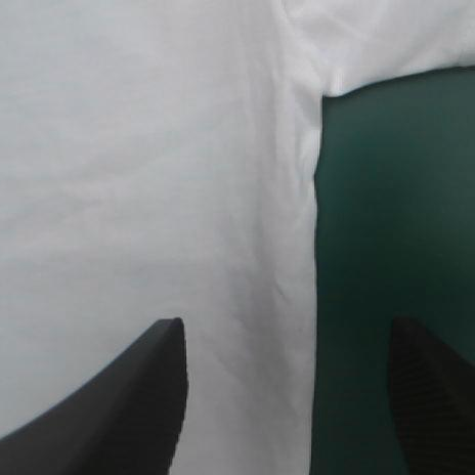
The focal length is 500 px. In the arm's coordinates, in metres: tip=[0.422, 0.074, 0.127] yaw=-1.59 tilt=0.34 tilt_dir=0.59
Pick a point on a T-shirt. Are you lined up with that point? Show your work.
T-shirt: pixel (136, 138)
Where the gripper would land: (306, 310)
Gap right in the image ≈ -0.059 m
Gap up in the image ≈ 0.055 m
Image right, in the arm's axes = (cos(yaw), sin(yaw)) = (cos(-1.59), sin(-1.59)) = (-0.019, -1.000)
Image up, in the arm's axes = (-sin(yaw), cos(yaw)) = (1.000, -0.019)
Move = gap right · image right + gap up · image up = -0.059 · (-0.019, -1.000) + 0.055 · (1.000, -0.019) = (0.056, 0.058) m
New position = tip + move = (0.422, 0.074) + (0.056, 0.058) = (0.478, 0.132) m
Length of the move = √(0.056² + 0.058²) = 0.081 m
Lined up (within 0.02 m)? 0.081 ≥ 0.02, so no
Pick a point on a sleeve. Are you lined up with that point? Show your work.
Sleeve: pixel (358, 43)
Where the gripper would land: (306, 310)
Gap right in the image ≈ 0.013 m
Gap up in the image ≈ 0.083 m
Image right, in the arm's axes = (cos(yaw), sin(yaw)) = (cos(-1.59), sin(-1.59)) = (-0.019, -1.000)
Image up, in the arm's axes = (-sin(yaw), cos(yaw)) = (1.000, -0.019)
Move = gap right · image right + gap up · image up = 0.013 · (-0.019, -1.000) + 0.083 · (1.000, -0.019) = (0.083, -0.015) m
New position = tip + move = (0.422, 0.074) + (0.083, -0.015) = (0.505, 0.059) m
Length of the move = √(0.083² + (-0.015)²) = 0.084 m
Lined up (within 0.02 m)? 0.084 ≥ 0.02, so no
